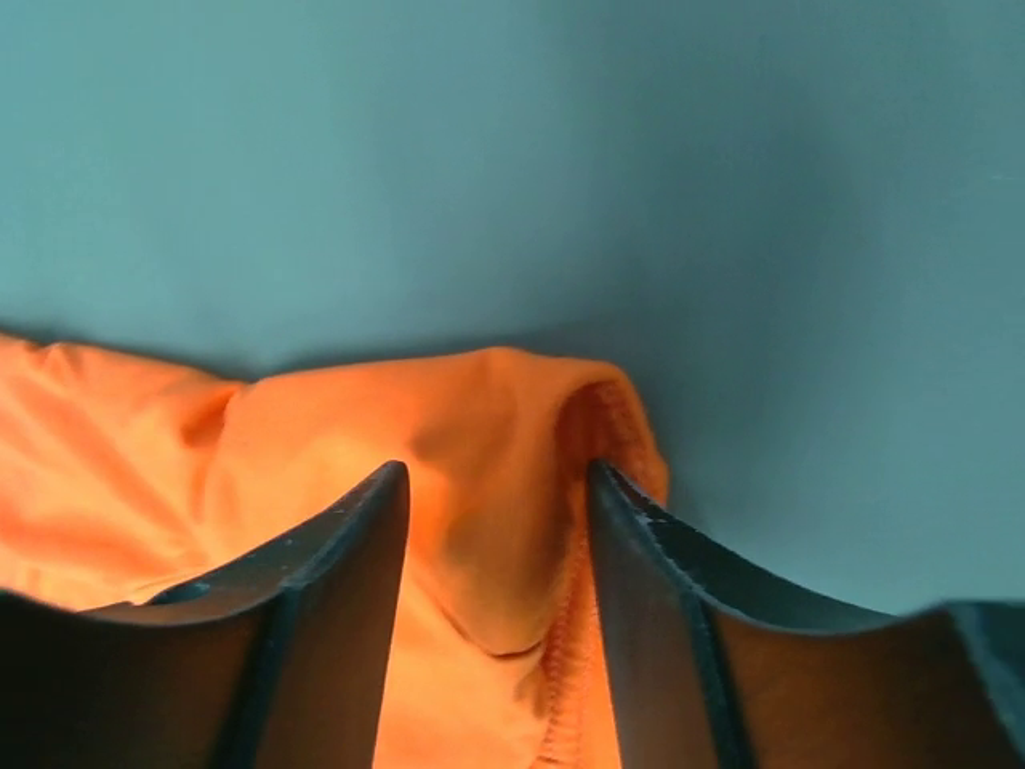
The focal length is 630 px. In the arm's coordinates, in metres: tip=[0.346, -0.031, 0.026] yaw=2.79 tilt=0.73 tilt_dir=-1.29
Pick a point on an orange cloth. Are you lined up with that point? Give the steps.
Orange cloth: at (148, 471)
Spot straight below the gripper: (496, 475)
Error right in the picture ~ -0.129 m
Error up in the picture ~ -0.025 m
Picture right, in the arm's axes = (cos(yaw), sin(yaw)) = (cos(2.79), sin(2.79)) = (-0.939, 0.344)
Picture up, in the arm's axes = (-sin(yaw), cos(yaw)) = (-0.344, -0.939)
Move = error right * picture right + error up * picture up = -0.129 * (-0.939, 0.344) + (-0.025) * (-0.344, -0.939) = (0.130, -0.021) m
Target = tip + move = (0.346, -0.031) + (0.130, -0.021) = (0.476, -0.052) m
Distance to move = sqrt(0.130**2 + (-0.021)**2) = 0.132 m
Lined up (within 0.02 m)? 0.132 >= 0.02, so no
